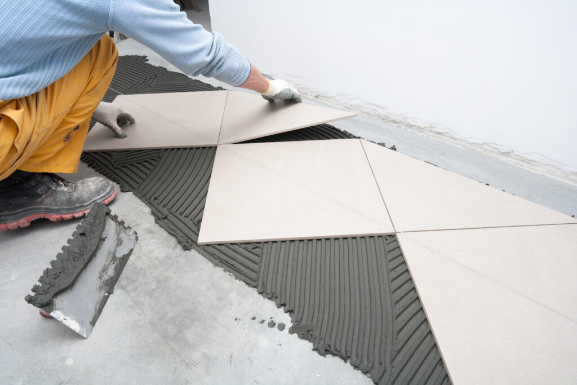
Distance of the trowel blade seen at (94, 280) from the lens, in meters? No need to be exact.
0.96 m.
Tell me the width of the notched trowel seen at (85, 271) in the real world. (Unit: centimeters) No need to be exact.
14 cm.
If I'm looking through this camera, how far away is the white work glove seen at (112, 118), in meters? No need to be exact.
1.35 m.
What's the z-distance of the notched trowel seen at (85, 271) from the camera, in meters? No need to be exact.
0.95 m.
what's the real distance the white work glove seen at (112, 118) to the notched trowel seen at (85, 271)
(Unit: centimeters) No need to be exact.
57 cm.
